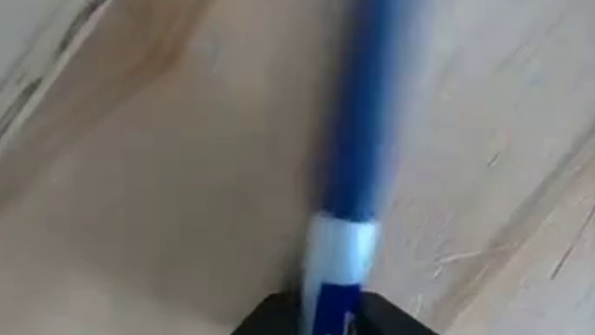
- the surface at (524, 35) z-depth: 8.9 cm
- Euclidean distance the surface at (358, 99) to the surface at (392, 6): 1.4 cm
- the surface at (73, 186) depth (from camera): 8.0 cm
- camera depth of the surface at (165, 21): 7.8 cm
